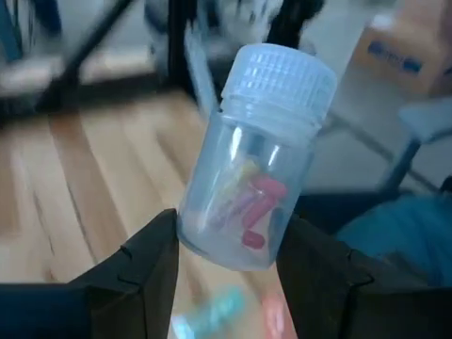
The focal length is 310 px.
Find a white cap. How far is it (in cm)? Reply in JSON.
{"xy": [280, 78], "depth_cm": 8.7}
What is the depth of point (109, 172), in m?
0.401
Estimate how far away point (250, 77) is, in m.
0.089
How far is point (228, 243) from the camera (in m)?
0.090
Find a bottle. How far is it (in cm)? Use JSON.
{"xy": [244, 187], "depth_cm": 8.9}
